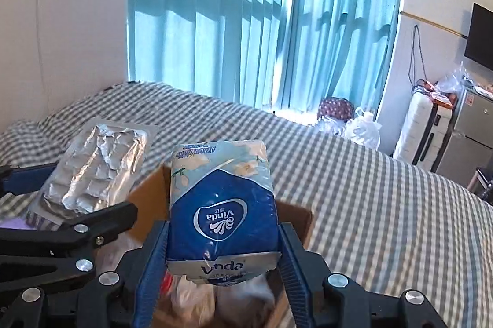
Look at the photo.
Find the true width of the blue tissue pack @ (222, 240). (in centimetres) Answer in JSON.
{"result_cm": 4.7}
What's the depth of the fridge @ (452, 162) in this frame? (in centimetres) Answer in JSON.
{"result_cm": 135.5}
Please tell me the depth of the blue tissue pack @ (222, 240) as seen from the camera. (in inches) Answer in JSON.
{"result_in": 4.2}
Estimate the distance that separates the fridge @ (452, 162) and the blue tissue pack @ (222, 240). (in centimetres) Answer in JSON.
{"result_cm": 198.8}
